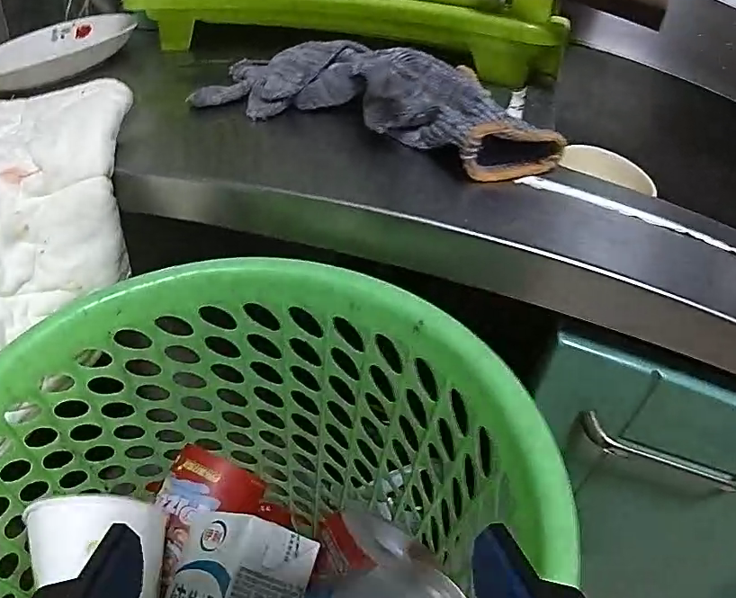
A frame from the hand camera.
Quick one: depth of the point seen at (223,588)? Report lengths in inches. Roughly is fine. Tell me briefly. Approximately 8 in.
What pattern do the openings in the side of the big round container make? They form rows of oval holes all around it.
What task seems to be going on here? The gripper seems to be putting rubbish into a bin or taking it out.
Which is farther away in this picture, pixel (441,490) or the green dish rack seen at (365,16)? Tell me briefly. It's the green dish rack seen at (365,16).
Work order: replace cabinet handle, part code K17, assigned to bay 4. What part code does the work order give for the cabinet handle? K17
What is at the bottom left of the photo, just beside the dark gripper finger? It is a white cup.
